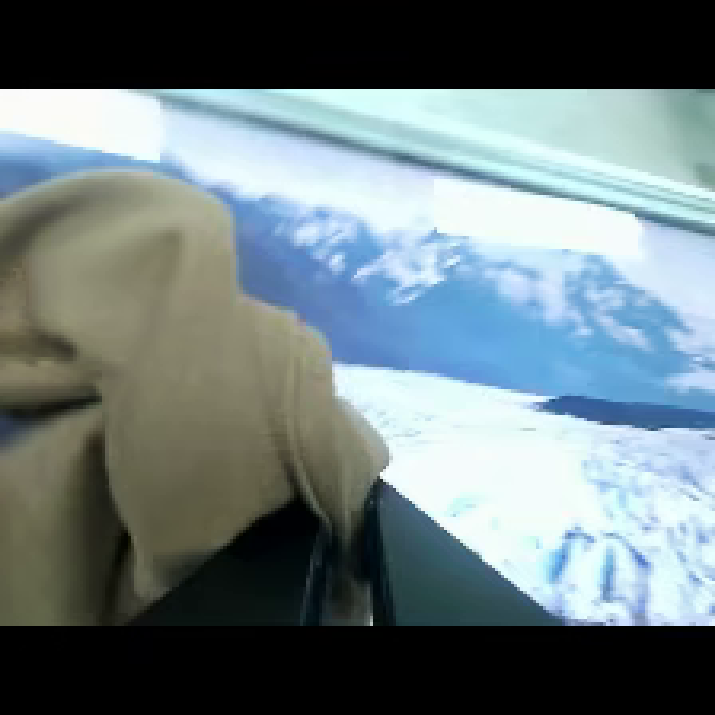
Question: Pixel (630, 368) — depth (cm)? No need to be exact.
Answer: ~77 centimetres

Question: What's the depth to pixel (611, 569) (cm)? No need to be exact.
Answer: ~65 centimetres

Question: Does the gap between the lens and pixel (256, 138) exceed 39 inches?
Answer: no

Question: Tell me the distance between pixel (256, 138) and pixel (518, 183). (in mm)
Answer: ~307 millimetres

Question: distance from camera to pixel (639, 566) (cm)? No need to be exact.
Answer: ~66 centimetres

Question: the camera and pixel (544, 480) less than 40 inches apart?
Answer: yes

